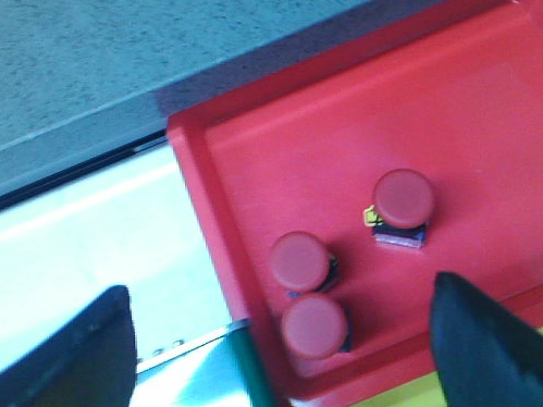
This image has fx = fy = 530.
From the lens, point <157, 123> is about 40 centimeters away.
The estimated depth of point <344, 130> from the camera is 43 centimeters.
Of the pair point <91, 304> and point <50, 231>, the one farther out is point <50, 231>.
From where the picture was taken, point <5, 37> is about 39 centimeters away.
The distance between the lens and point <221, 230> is 39 centimeters.
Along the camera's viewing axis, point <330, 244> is 40 centimeters out.
